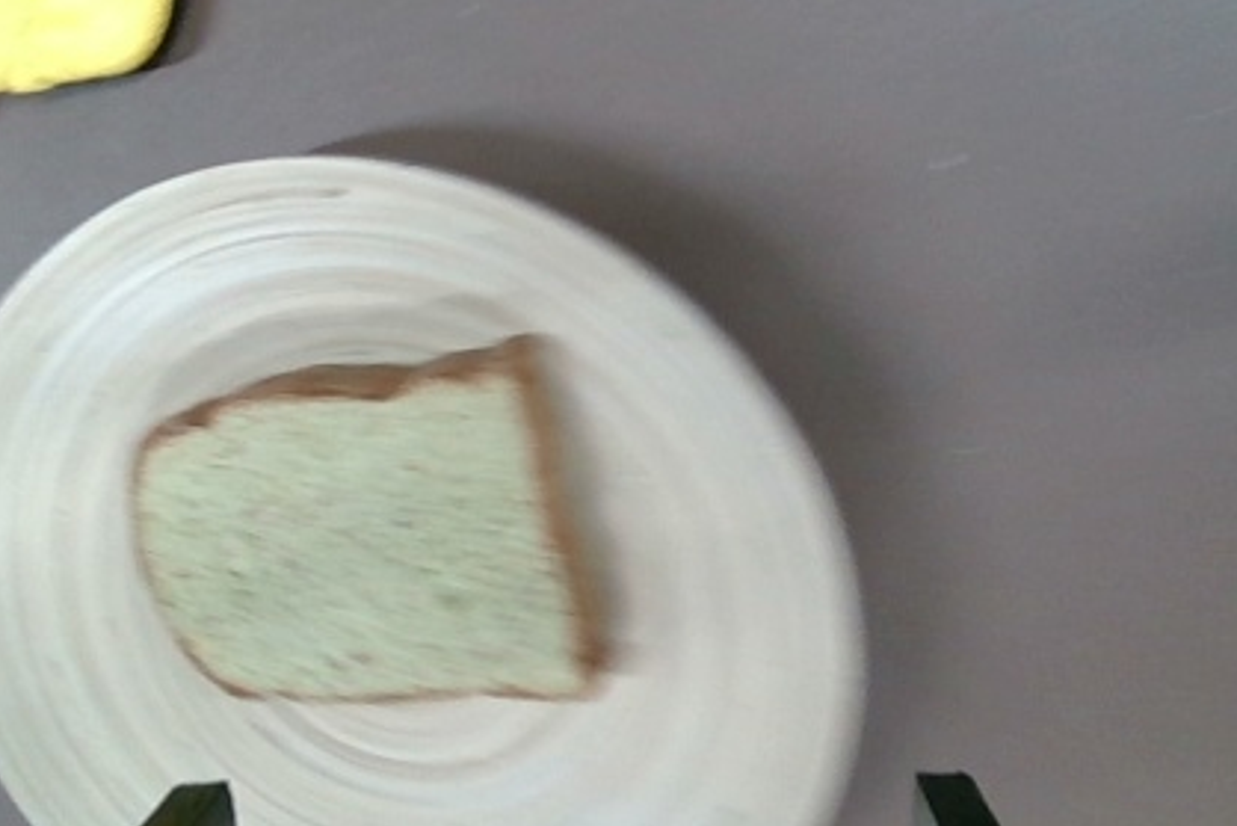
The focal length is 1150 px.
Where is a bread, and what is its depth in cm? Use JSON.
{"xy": [365, 555], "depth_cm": 35.6}
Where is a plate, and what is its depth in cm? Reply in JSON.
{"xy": [720, 555], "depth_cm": 33.9}
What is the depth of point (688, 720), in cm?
36.0
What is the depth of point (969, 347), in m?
0.334
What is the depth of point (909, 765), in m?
0.374
